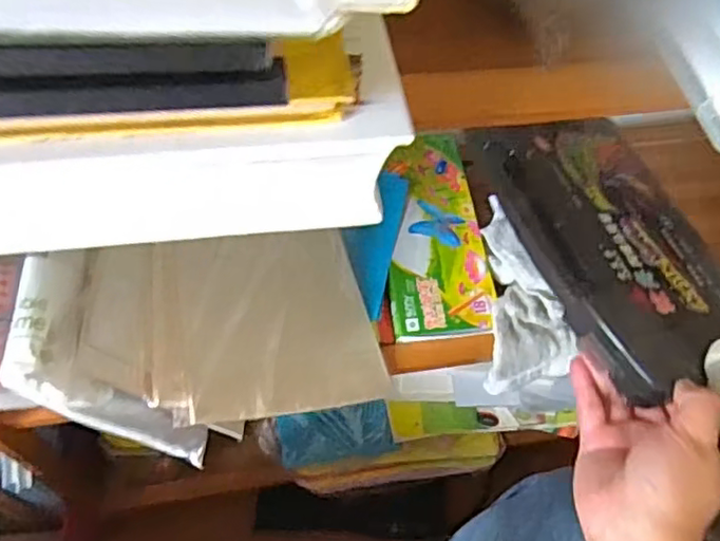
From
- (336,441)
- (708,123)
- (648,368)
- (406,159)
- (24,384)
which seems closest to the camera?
(708,123)

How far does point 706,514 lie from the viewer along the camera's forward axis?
34.6cm

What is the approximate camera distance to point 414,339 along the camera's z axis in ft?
1.855

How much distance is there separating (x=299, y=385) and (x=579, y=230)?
0.229 m

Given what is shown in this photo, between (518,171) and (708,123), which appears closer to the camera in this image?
(708,123)

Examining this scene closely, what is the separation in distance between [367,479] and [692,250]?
0.480 meters

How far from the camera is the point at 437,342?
22.35 inches

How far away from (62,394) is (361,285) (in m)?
0.272

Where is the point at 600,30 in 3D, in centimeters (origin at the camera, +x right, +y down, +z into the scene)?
(11.0, -11.0, 30.8)

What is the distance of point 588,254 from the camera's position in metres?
0.447

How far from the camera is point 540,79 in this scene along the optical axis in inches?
12.20

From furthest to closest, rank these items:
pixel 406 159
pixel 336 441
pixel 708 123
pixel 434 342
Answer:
1. pixel 336 441
2. pixel 406 159
3. pixel 434 342
4. pixel 708 123

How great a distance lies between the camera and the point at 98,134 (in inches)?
8.15

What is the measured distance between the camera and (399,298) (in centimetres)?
57.9

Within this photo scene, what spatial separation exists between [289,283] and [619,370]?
0.249 meters

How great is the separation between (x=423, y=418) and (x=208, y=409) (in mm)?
407

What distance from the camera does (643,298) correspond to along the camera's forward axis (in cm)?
44.3

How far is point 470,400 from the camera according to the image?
0.807 meters

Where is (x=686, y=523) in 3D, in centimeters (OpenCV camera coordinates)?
(16.5, 12.7, 34.0)

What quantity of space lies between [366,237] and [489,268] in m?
0.112

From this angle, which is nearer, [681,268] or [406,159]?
[681,268]

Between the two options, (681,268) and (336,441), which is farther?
(336,441)

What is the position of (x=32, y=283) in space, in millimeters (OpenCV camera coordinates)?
(-184, 7, 379)
